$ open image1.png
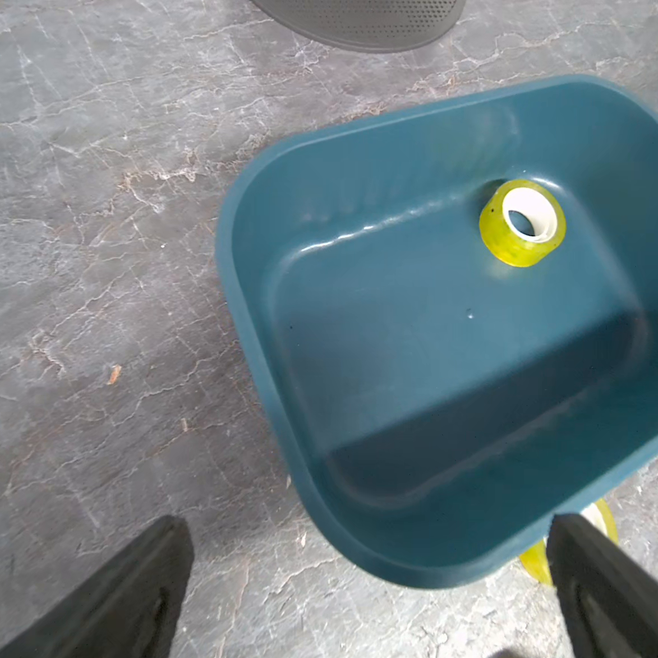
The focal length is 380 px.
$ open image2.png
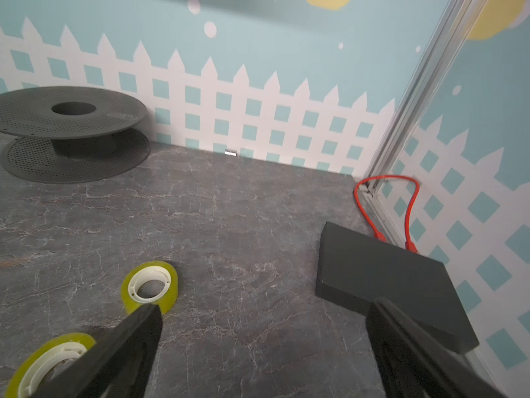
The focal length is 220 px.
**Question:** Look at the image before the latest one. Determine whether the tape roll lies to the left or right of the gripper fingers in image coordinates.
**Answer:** right

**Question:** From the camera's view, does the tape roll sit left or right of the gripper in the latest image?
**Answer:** left

